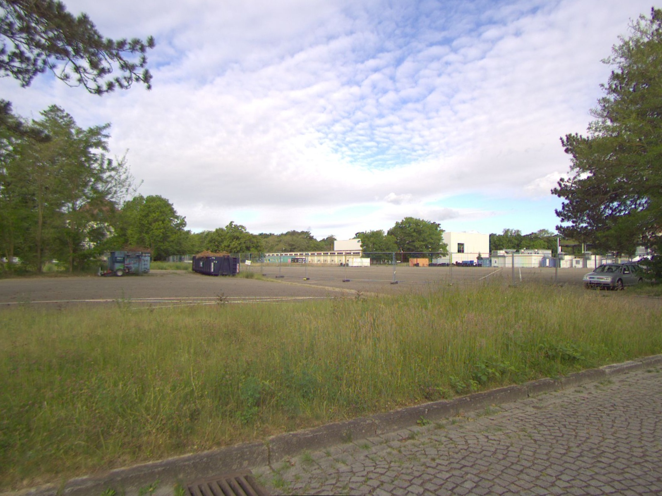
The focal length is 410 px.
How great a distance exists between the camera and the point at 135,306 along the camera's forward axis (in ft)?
29.4

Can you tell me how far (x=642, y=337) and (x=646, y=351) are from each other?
417 millimetres

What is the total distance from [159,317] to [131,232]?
73385 millimetres

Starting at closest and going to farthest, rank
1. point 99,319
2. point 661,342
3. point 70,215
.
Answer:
point 99,319 → point 661,342 → point 70,215

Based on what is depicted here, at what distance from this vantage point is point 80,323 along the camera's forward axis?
636 centimetres

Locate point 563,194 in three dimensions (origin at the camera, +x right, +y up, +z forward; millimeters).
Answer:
(16602, 3639, 29653)

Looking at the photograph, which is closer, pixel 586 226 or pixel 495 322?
pixel 495 322

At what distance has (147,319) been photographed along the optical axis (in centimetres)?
726

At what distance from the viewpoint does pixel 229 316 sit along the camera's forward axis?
763cm

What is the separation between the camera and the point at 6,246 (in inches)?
909

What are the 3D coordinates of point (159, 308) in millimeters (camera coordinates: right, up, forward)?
(-3770, -1279, 8812)

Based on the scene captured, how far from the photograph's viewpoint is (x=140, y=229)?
7432cm

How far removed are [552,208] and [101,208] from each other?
31111 millimetres

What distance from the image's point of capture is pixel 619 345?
23.0 feet

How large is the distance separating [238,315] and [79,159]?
26.3 m

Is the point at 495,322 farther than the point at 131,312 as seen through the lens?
No

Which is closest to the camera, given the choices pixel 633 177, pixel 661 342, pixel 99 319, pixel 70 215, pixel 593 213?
pixel 99 319

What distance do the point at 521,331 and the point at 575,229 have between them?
25.4 meters

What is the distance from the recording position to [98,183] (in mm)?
26342

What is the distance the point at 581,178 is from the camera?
24.6 m

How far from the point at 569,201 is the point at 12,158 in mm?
34669

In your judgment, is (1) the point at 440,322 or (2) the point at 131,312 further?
(2) the point at 131,312

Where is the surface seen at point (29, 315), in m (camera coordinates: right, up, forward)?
(-5.29, -1.14, 6.99)
